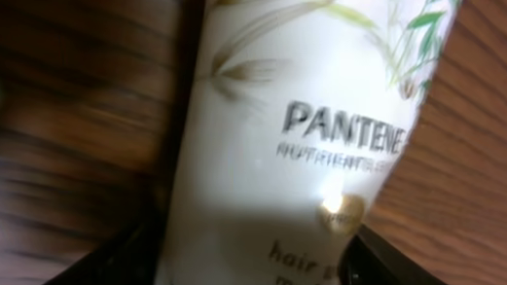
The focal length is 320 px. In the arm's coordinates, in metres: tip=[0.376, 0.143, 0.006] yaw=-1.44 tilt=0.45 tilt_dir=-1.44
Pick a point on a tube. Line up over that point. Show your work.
Tube: at (330, 13)
Where the gripper would land: (223, 202)
Gap right in the image ≈ 0.009 m
Gap up in the image ≈ 0.064 m
Image right, in the arm's axes = (cos(yaw), sin(yaw)) = (cos(-1.44), sin(-1.44)) = (0.130, -0.991)
Image up, in the arm's axes = (-sin(yaw), cos(yaw)) = (0.991, 0.130)
Move = gap right * image right + gap up * image up = 0.009 * (0.130, -0.991) + 0.064 * (0.991, 0.130) = (0.065, -0.001) m
Target = tip + move = (0.376, 0.143) + (0.065, -0.001) = (0.441, 0.142) m
Length of the move = sqrt(0.065^2 + (-0.001)^2) = 0.065 m
Lined up before the move (within 0.02 m)? 0.065 >= 0.02, so no
